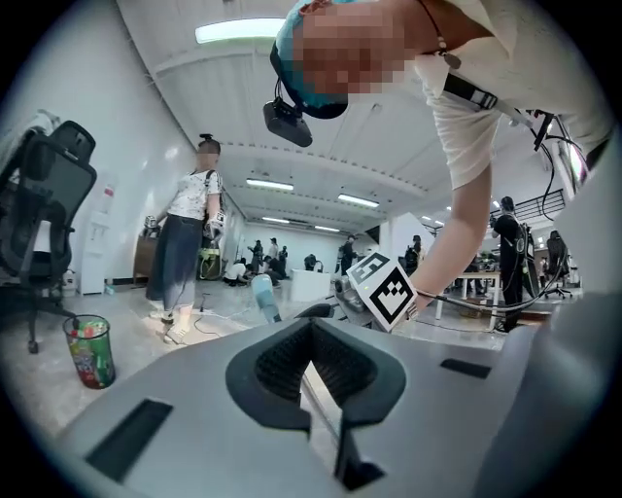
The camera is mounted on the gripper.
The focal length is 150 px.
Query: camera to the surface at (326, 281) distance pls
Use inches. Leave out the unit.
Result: 131.7
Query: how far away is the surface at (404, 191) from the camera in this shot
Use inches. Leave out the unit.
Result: 142.8
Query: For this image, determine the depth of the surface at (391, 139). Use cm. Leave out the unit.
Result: 227.0
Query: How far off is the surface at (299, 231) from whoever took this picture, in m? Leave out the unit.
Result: 6.586
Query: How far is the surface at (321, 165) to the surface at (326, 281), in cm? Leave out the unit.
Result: 271.4
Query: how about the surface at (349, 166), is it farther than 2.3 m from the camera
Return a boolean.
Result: true
